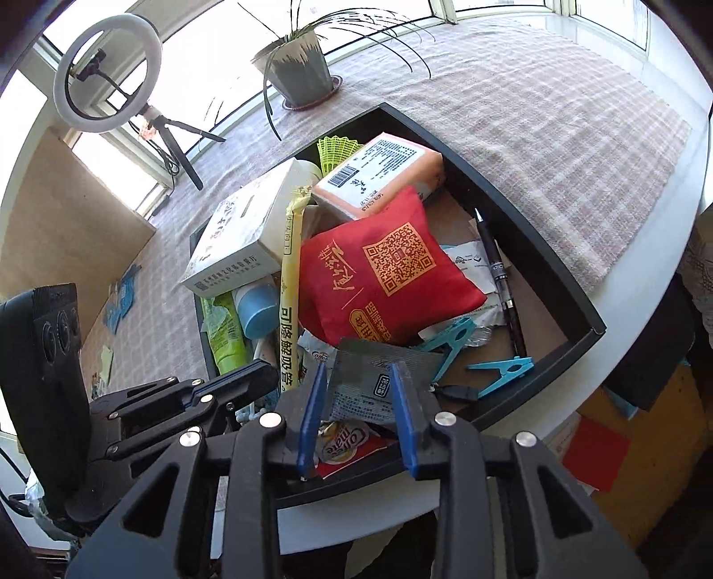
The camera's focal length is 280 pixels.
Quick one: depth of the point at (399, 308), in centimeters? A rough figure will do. 16cm, roughly.
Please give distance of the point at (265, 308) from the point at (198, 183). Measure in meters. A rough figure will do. Around 0.42m, point to point.
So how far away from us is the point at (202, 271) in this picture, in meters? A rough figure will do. Around 0.21m.
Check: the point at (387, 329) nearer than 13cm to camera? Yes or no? No.
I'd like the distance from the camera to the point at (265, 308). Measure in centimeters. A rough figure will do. Somewhere near 21cm.
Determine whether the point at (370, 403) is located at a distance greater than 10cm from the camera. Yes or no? Yes.
